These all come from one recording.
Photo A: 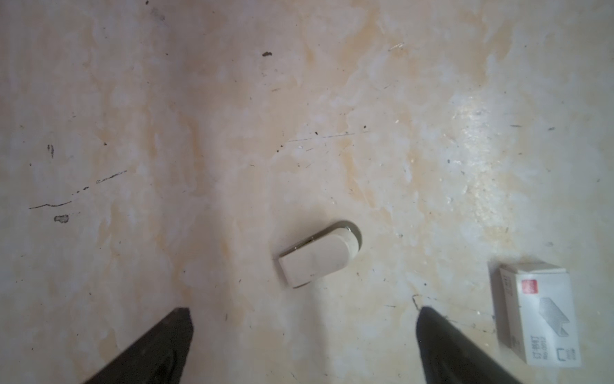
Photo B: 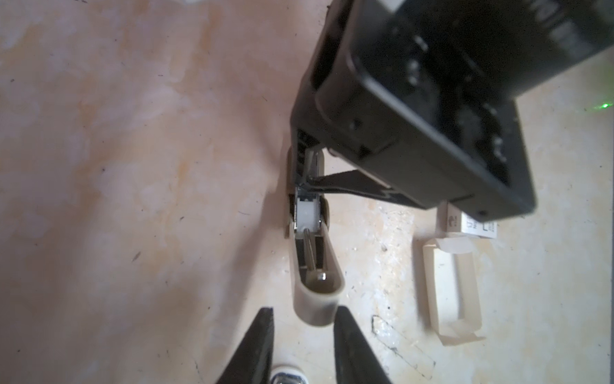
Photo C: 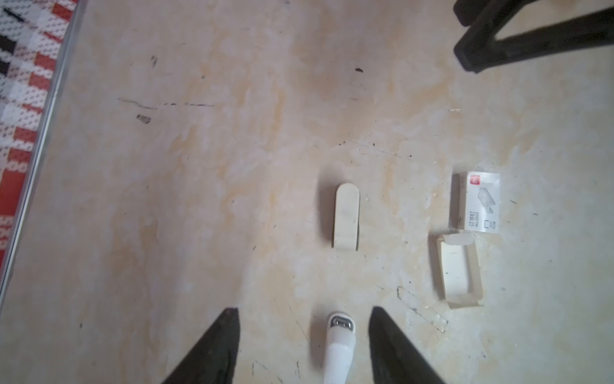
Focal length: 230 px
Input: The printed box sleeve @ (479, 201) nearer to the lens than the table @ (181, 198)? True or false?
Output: True.
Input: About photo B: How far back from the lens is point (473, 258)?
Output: 18.6 cm.
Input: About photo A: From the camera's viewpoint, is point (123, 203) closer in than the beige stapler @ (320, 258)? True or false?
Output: False.
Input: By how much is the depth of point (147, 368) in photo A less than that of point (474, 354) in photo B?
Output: 10.6 cm.
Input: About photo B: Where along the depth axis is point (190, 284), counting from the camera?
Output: 15.2 cm.
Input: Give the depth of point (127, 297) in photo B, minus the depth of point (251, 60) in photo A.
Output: -7.1 cm.
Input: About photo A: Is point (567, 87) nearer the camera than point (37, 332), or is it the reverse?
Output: Point (567, 87).
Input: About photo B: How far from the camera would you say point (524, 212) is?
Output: 6.2 cm.
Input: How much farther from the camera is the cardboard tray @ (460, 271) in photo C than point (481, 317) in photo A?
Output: 6.6 cm.
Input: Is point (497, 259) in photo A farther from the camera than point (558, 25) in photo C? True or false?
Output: True.
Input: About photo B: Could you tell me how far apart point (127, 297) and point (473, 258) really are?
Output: 24.6 cm.
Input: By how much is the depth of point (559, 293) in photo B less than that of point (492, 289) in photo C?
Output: 4.3 cm.
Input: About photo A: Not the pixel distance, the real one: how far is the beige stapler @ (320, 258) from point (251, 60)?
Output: 17.8 cm.
